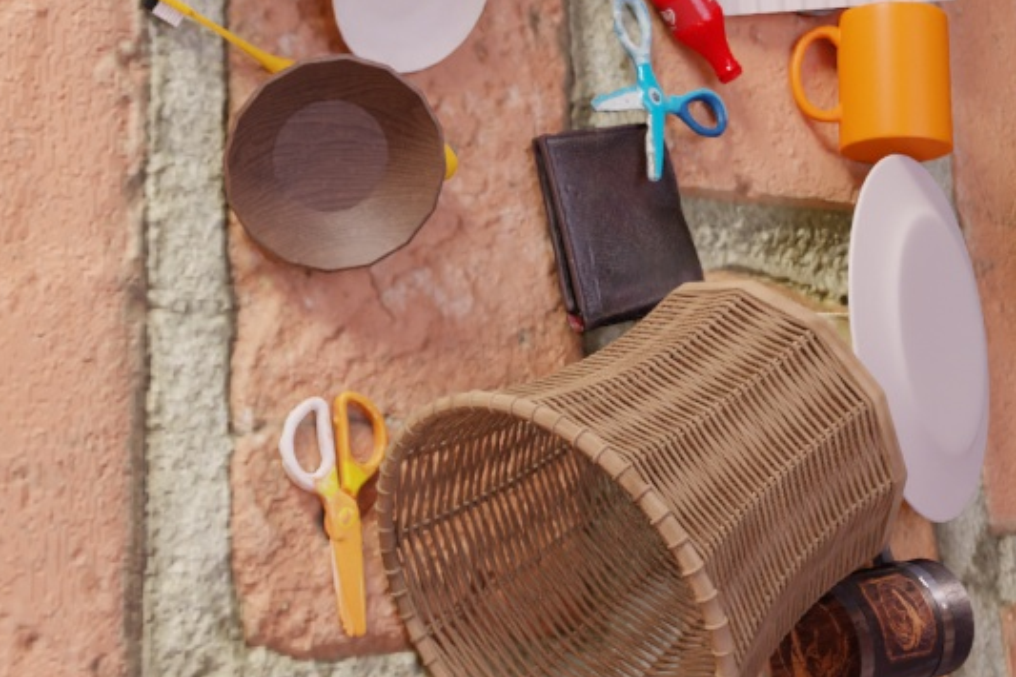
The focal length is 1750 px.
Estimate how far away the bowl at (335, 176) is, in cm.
93.1
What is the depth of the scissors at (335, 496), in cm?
91.4
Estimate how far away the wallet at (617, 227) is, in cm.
106.4
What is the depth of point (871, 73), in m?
1.168
